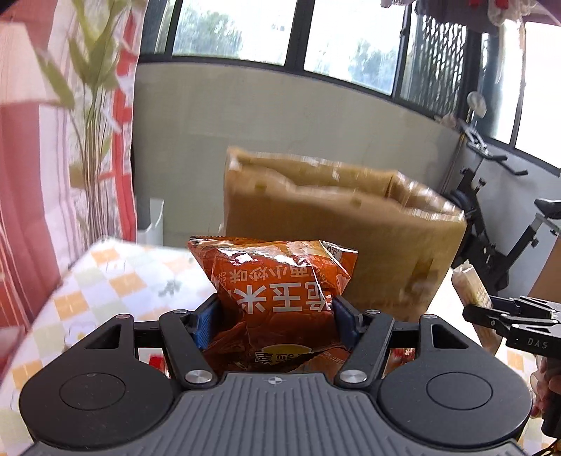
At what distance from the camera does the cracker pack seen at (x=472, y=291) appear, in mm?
That's 180 millimetres.
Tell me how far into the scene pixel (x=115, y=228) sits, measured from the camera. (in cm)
Around 60.3 centimetres.
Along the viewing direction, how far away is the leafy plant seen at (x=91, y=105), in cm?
Close to 38.5 centimetres.
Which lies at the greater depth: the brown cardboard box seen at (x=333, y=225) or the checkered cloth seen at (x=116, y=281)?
Looks like the checkered cloth.
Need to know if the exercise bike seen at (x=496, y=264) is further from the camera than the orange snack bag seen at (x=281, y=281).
Yes.
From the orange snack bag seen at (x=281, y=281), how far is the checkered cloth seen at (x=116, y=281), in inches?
Approximately 15.0 inches.
